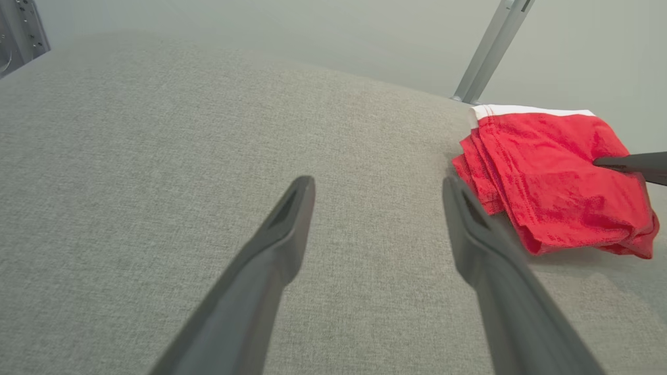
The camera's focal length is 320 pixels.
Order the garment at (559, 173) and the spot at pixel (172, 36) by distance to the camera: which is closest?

The garment at (559, 173)

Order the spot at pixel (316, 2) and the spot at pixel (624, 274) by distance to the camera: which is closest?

The spot at pixel (624, 274)

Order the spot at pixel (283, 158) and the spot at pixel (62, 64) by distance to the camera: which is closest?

The spot at pixel (283, 158)

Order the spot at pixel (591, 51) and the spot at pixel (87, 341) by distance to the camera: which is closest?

The spot at pixel (87, 341)

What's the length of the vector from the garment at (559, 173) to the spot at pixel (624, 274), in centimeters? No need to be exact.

12 centimetres

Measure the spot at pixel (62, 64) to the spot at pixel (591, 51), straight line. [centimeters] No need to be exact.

96 centimetres

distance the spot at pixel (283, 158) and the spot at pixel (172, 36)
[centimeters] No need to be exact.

28 centimetres

